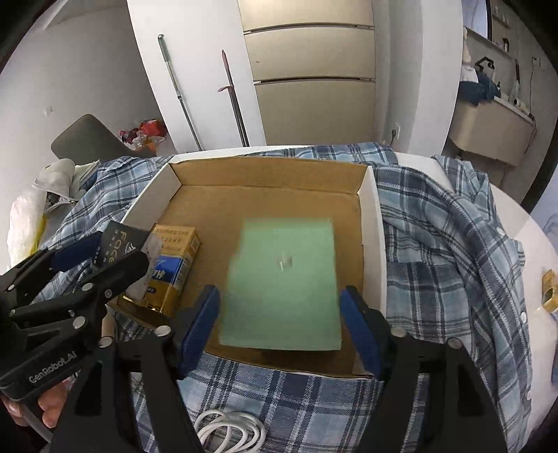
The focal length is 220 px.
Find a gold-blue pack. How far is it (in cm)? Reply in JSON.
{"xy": [171, 265], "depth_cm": 17.0}
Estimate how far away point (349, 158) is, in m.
0.277
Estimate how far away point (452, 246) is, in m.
0.149
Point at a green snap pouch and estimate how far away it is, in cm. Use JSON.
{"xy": [283, 283], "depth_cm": 13.0}
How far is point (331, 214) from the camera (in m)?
0.211
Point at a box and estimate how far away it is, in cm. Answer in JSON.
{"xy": [375, 223], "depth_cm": 15.5}
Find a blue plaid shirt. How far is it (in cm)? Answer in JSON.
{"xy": [446, 244], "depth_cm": 15.7}
